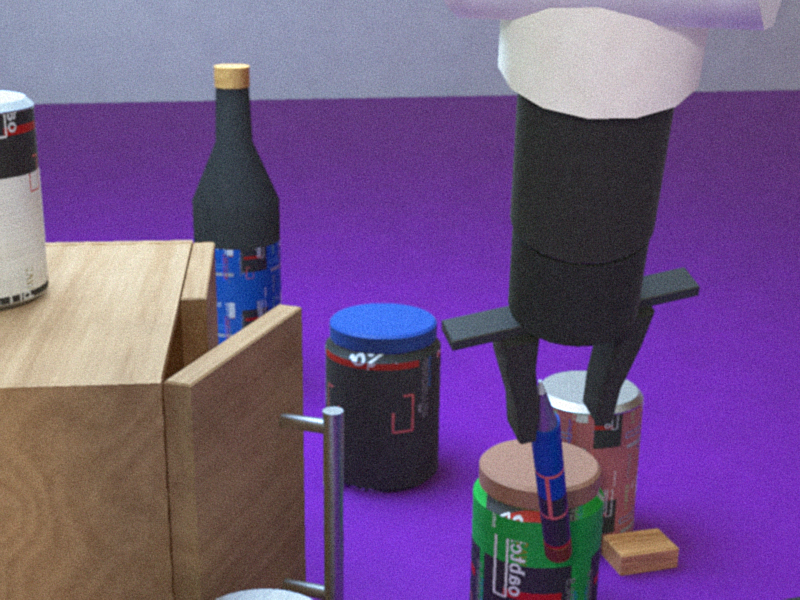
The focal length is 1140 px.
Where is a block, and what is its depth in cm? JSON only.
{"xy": [639, 552], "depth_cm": 76.4}
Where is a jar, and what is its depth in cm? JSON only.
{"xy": [385, 394], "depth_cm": 84.6}
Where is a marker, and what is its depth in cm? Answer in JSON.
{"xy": [551, 481], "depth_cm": 56.0}
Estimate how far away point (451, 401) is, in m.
1.052
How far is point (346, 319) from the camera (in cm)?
87.2
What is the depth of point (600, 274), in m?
0.448
